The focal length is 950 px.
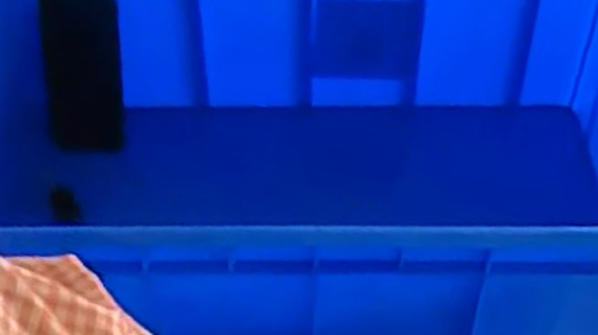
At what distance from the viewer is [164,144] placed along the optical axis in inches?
42.06

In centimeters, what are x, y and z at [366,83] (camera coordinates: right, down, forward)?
(7.3, -9.1, 102.7)

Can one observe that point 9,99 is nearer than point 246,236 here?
No

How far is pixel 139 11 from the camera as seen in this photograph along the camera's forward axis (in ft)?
3.184

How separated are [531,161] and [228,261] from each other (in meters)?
0.545

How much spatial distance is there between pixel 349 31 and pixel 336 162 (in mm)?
168

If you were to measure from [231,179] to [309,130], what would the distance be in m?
0.105

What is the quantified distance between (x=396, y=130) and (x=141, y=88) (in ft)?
0.939

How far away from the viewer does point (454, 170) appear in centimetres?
107.8

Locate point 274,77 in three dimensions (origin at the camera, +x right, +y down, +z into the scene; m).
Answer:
(-0.027, -0.098, 1.033)

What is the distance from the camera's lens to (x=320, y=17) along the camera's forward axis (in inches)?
38.25

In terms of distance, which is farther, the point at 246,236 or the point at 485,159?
the point at 485,159

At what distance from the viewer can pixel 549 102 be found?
40.73 inches

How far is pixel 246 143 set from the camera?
107.2 cm

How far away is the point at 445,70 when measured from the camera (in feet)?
3.350

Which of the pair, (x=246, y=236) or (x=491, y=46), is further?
(x=491, y=46)

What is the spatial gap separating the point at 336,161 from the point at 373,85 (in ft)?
0.337

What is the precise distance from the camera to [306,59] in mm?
1013

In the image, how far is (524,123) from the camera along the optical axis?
3.437 ft

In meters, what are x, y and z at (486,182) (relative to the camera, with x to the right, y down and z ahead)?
(0.212, 0.017, 1.077)

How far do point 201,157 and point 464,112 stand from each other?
29.8 cm
